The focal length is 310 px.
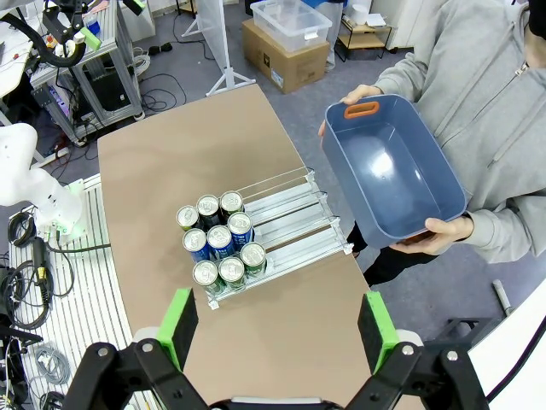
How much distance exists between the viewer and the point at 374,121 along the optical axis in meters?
0.629

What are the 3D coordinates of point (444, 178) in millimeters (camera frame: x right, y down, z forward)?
(337, -66, 532)

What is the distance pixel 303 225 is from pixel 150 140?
1.816 ft

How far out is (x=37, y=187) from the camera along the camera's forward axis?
2.334 ft

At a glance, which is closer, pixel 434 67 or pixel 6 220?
pixel 434 67

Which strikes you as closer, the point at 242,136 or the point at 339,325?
the point at 339,325

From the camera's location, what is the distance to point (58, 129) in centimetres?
200.3

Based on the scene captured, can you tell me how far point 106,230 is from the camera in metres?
0.921

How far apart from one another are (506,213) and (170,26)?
323.7 centimetres

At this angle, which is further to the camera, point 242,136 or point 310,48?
point 310,48

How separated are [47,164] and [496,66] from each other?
8.468 ft

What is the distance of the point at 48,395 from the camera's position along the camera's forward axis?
66.6 cm

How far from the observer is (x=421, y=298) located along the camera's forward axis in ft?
5.174

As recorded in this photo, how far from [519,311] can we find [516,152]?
0.612m

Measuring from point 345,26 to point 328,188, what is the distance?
4.504ft

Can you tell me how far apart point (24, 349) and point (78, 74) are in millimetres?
1533

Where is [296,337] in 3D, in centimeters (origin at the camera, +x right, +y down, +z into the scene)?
(5.8, 29.3, 68.1)

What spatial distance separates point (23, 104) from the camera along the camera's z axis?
190.0cm

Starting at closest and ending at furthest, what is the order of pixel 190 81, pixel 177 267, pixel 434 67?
pixel 434 67, pixel 177 267, pixel 190 81

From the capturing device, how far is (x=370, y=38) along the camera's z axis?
87.52 inches

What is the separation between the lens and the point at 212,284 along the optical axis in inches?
23.60

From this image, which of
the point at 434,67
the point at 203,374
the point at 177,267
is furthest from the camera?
the point at 177,267

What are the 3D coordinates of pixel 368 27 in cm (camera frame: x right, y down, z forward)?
(76.6, -145.3, 202.5)
